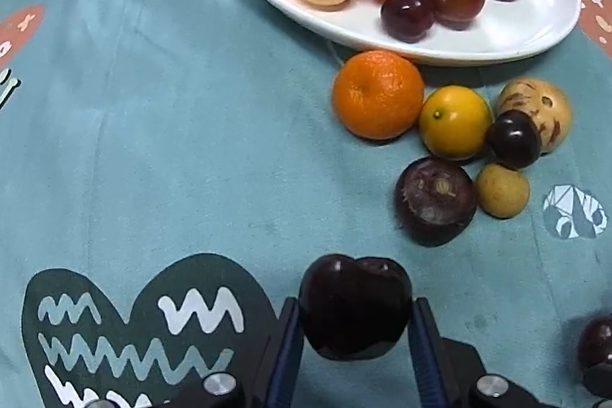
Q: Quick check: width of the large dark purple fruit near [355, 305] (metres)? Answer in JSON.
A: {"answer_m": 0.03}
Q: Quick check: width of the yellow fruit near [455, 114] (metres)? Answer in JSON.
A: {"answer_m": 0.03}
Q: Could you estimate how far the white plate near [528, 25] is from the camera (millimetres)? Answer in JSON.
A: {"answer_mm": 249}
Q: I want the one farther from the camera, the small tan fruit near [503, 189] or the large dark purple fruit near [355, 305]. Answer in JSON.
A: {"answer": "small tan fruit"}
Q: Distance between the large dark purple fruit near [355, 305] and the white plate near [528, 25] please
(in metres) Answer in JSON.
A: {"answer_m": 0.24}
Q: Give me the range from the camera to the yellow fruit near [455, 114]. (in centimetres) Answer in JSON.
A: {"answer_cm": 19}
